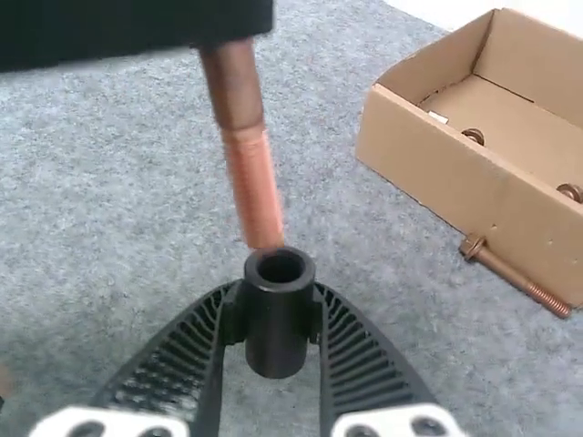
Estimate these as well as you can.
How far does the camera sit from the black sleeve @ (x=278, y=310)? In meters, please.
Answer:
0.11 meters
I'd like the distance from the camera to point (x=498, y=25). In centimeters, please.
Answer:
38 centimeters
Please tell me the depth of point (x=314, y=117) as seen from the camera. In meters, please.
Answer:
0.36 meters
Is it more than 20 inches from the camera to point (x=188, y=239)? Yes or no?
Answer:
No
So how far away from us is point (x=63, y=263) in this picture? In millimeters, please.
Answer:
257 millimeters
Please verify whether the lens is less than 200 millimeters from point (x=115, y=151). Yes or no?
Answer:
No
